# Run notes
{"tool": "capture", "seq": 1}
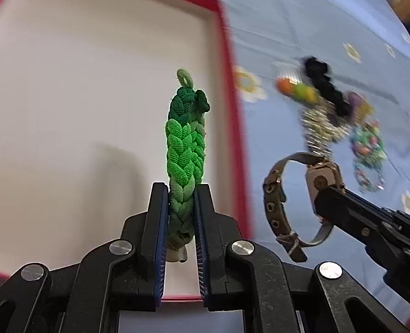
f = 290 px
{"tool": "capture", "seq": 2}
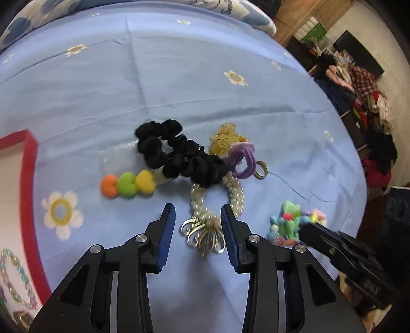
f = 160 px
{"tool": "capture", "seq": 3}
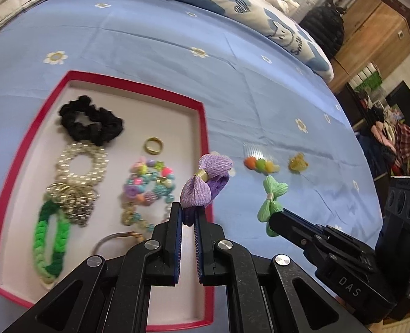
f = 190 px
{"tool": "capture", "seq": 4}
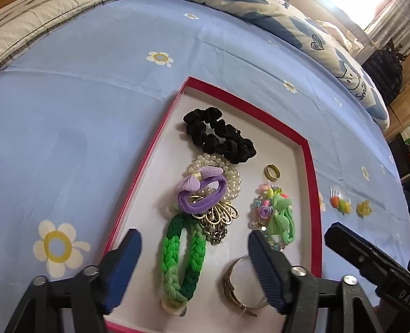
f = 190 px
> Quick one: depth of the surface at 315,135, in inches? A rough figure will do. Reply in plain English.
About 14 inches.
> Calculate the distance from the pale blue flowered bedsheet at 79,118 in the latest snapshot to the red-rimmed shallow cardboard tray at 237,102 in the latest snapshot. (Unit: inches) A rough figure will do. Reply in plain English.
Estimated: 8 inches.
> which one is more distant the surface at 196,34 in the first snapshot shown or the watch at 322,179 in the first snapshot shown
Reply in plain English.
The surface at 196,34 in the first snapshot shown, I'd say.
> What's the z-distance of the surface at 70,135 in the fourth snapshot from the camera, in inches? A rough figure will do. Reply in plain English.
The surface at 70,135 in the fourth snapshot sits about 6 inches away.
